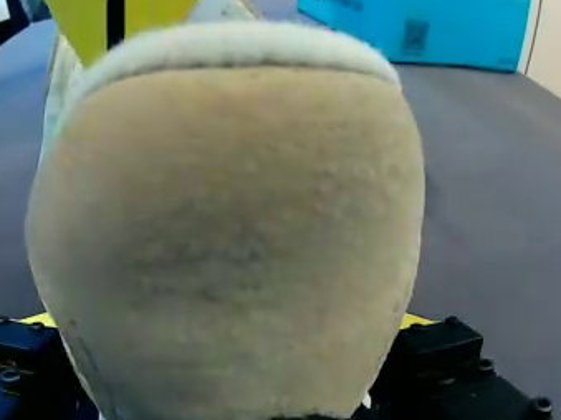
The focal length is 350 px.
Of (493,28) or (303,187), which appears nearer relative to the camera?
(303,187)

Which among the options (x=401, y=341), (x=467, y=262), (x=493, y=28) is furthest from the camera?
(x=493, y=28)

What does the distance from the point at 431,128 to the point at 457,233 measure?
0.129m

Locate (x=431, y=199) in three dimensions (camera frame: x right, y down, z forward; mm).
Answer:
(95, -5, 206)

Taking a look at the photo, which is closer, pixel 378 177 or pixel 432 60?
pixel 378 177

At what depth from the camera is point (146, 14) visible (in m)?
0.064

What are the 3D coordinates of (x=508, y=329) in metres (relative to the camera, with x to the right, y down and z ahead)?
(0.114, 0.060, 0.137)

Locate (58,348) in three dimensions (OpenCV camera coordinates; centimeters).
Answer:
(-5.3, 3.6, 6.9)

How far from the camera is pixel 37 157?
0.209m

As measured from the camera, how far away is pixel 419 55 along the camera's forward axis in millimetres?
409

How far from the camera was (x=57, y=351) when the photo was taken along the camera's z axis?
0.068m

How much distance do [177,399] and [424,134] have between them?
27.2 centimetres

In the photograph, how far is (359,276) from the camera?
2.21 inches

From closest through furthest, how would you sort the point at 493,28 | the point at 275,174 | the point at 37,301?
the point at 275,174 < the point at 37,301 < the point at 493,28

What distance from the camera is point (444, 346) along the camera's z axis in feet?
0.233

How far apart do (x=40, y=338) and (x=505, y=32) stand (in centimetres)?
62.9

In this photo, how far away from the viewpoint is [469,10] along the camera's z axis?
379 millimetres

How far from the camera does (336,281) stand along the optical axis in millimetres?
55

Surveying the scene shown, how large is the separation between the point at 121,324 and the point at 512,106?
45.5cm

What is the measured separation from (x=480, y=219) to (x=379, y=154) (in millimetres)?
183

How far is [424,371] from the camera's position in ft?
0.229

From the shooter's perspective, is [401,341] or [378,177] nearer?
[378,177]
